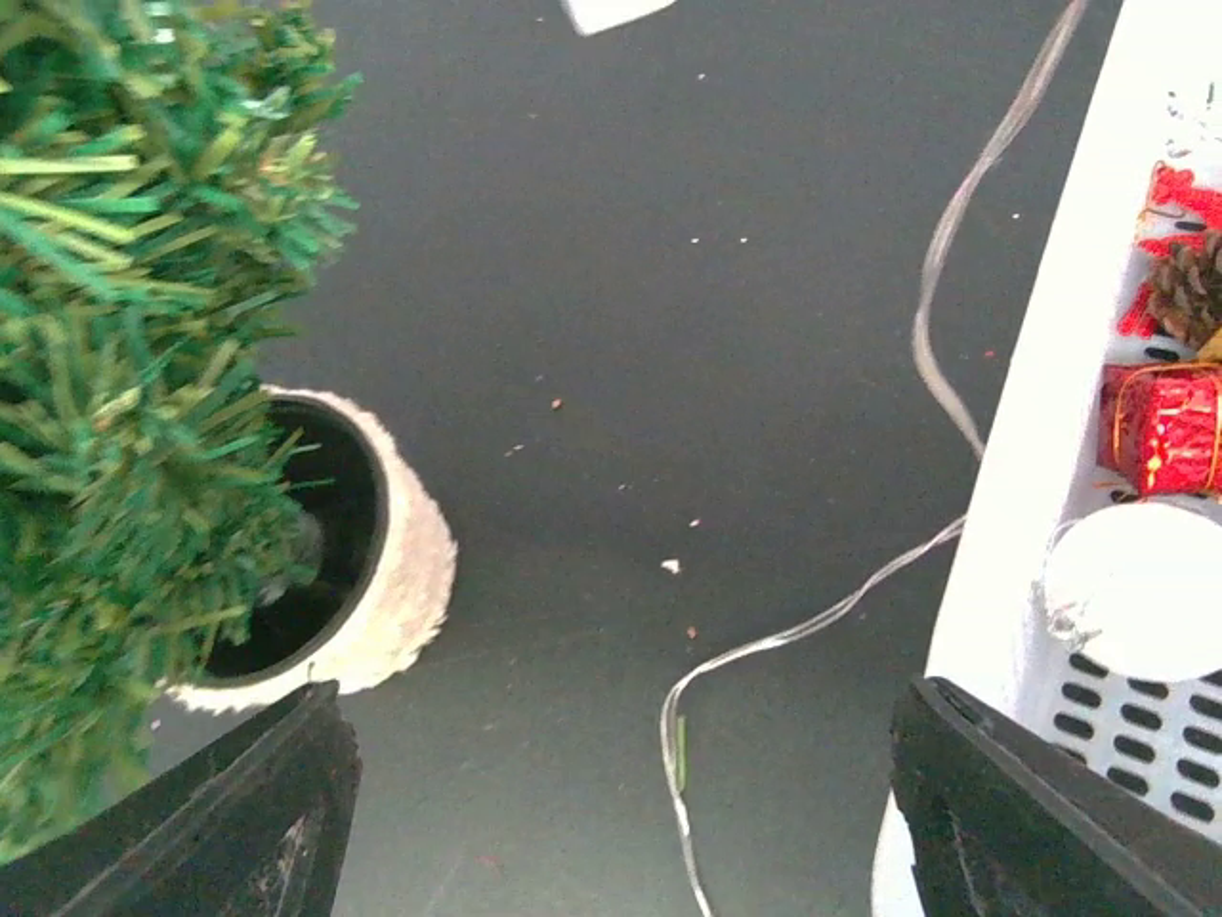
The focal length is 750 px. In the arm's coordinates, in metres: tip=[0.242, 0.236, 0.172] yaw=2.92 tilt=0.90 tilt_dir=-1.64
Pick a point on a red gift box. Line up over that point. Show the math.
Red gift box: at (1159, 409)
Going straight down, the gripper lands at: (721, 772)
Error right in the image ~ 0.133 m
Error up in the image ~ 0.092 m
Image right, in the arm's axes = (cos(yaw), sin(yaw)) = (cos(2.92), sin(2.92)) = (-0.976, 0.220)
Image up, in the arm's axes = (-sin(yaw), cos(yaw)) = (-0.220, -0.976)
Move = error right * image right + error up * image up = 0.133 * (-0.976, 0.220) + 0.092 * (-0.220, -0.976) = (-0.150, -0.061) m
New position = tip + move = (0.242, 0.236) + (-0.150, -0.061) = (0.092, 0.175) m
Length of the move = sqrt((-0.150)**2 + (-0.061)**2) = 0.162 m
Already lined up (within 0.02 m)? 0.162 >= 0.02, so no
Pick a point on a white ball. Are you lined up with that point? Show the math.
White ball: at (1131, 583)
Going straight down, the gripper lands at: (721, 772)
Error right in the image ~ 0.112 m
Error up in the image ~ 0.043 m
Image right, in the arm's axes = (cos(yaw), sin(yaw)) = (cos(2.92), sin(2.92)) = (-0.976, 0.220)
Image up, in the arm's axes = (-sin(yaw), cos(yaw)) = (-0.220, -0.976)
Move = error right * image right + error up * image up = 0.112 * (-0.976, 0.220) + 0.043 * (-0.220, -0.976) = (-0.119, -0.017) m
New position = tip + move = (0.242, 0.236) + (-0.119, -0.017) = (0.123, 0.219) m
Length of the move = sqrt((-0.119)**2 + (-0.017)**2) = 0.120 m
Lined up (within 0.02 m)? 0.120 >= 0.02, so no
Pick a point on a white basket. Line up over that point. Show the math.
White basket: at (1152, 736)
Going straight down, the gripper lands at: (721, 772)
Error right in the image ~ 0.125 m
Error up in the image ~ 0.008 m
Image right, in the arm's axes = (cos(yaw), sin(yaw)) = (cos(2.92), sin(2.92)) = (-0.976, 0.220)
Image up, in the arm's axes = (-sin(yaw), cos(yaw)) = (-0.220, -0.976)
Move = error right * image right + error up * image up = 0.125 * (-0.976, 0.220) + 0.008 * (-0.220, -0.976) = (-0.124, 0.020) m
New position = tip + move = (0.242, 0.236) + (-0.124, 0.020) = (0.118, 0.256) m
Length of the move = sqrt((-0.124)**2 + 0.020**2) = 0.126 m
Already lined up (within 0.02 m)? 0.126 >= 0.02, so no
